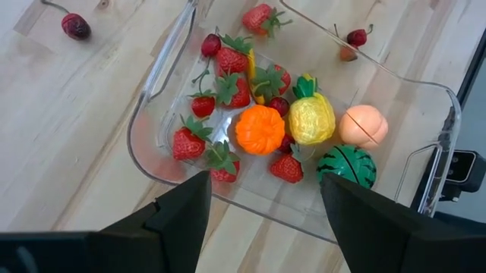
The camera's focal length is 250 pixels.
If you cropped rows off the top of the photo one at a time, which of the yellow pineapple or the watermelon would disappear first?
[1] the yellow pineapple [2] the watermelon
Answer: [1] the yellow pineapple
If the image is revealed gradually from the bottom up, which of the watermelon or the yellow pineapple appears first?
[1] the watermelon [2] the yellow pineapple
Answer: [1] the watermelon
